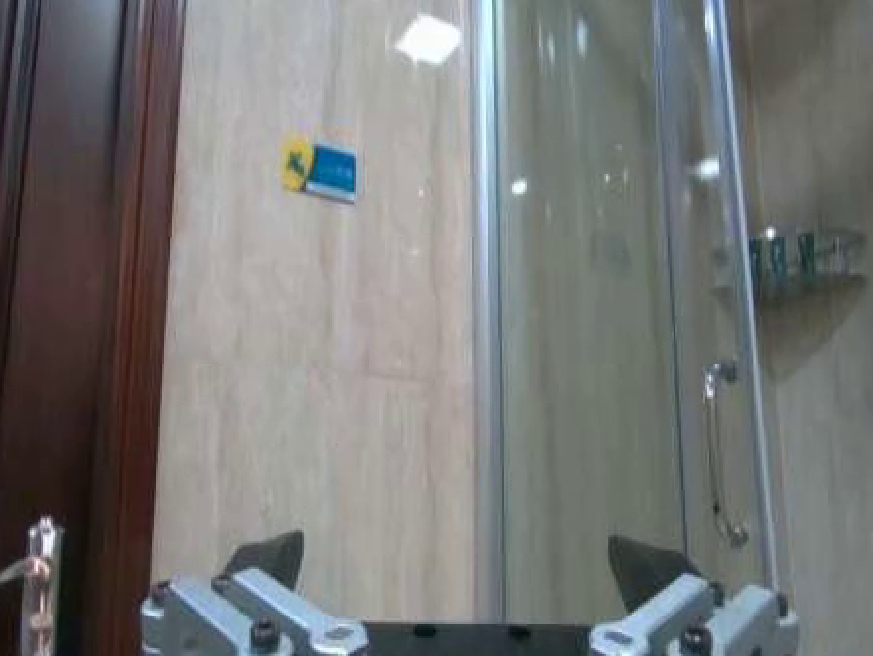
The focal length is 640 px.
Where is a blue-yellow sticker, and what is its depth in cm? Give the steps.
Pixel: (318, 168)
Edge pixels: (286, 162), (355, 177)
Size in the image = √((355 - 286)² + (177 - 162)²) = 71 px
True size ≈ 11.3 cm
Depth = focal length × true size / size in the image = 640 × 11.3 / 71 = 101.9 cm
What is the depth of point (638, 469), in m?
0.83
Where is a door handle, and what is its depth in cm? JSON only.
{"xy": [36, 568], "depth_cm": 82.9}
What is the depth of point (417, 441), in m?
1.03
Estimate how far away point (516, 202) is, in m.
1.15
